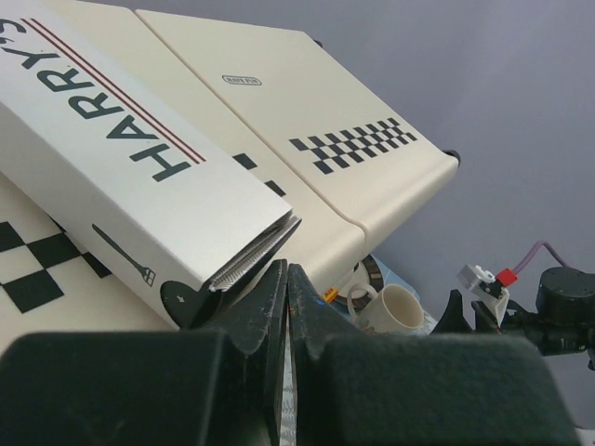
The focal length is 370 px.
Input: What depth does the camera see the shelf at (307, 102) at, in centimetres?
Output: 31.2
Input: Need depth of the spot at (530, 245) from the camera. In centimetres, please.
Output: 78.3
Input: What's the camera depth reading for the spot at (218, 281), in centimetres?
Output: 10.7
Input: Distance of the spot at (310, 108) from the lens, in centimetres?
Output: 30.8
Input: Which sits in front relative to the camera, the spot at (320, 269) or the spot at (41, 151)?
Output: spot at (41, 151)
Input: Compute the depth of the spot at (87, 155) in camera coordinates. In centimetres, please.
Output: 11.1
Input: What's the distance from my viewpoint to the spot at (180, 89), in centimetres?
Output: 22.8
